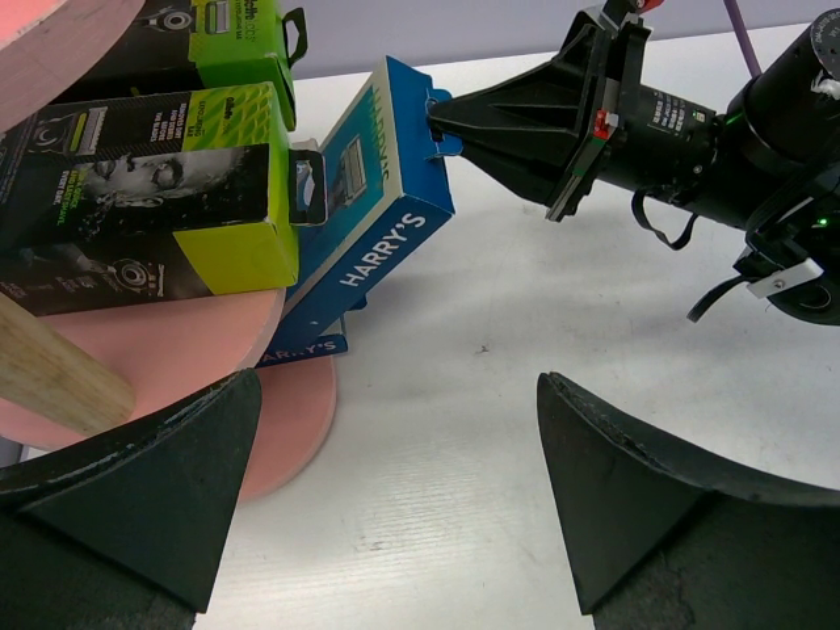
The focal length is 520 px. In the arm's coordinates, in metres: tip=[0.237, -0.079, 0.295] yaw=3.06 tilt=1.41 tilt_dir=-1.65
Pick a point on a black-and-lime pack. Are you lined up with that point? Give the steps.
Black-and-lime pack: at (138, 200)
Where the gripper would land, going straight down: (420, 530)
Offset right in the image ≈ -0.125 m
Offset up in the image ≈ 0.104 m
Image right, in the arm's axes = (cos(yaw), sin(yaw)) = (cos(3.06), sin(3.06)) = (-0.997, 0.082)
Image up, in the arm's axes = (-sin(yaw), cos(yaw)) = (-0.082, -0.997)
Move = offset right × image right + offset up × image up = -0.125 × (-0.997, 0.082) + 0.104 × (-0.082, -0.997) = (0.116, -0.114) m
Target = tip + move = (0.237, -0.079) + (0.116, -0.114) = (0.353, -0.193) m
Distance to move = √(0.116² + (-0.114)²) = 0.163 m
Lined up (within 0.02 m)? 0.163 ≥ 0.02, so no
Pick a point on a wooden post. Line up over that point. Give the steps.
Wooden post: at (50, 377)
Where the gripper would land, going straight down: (420, 530)
Offset right in the image ≈ -0.135 m
Offset up in the image ≈ 0.016 m
Image right, in the arm's axes = (cos(yaw), sin(yaw)) = (cos(3.06), sin(3.06)) = (-0.997, 0.082)
Image up, in the arm's axes = (-sin(yaw), cos(yaw)) = (-0.082, -0.997)
Move = offset right × image right + offset up × image up = -0.135 × (-0.997, 0.082) + 0.016 × (-0.082, -0.997) = (0.133, -0.027) m
Target = tip + move = (0.237, -0.079) + (0.133, -0.027) = (0.370, -0.106) m
Distance to move = √(0.133² + (-0.027)²) = 0.136 m
Lined up to begin with (within 0.02 m)? 0.136 ≥ 0.02, so no
